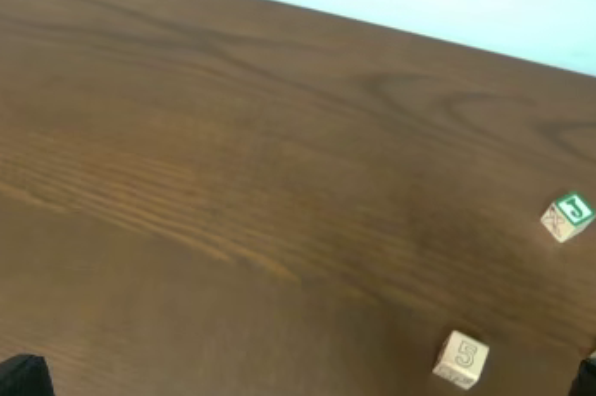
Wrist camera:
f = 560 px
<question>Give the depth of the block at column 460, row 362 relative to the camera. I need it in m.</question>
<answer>0.424</answer>
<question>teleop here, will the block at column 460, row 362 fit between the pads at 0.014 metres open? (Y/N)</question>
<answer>N</answer>
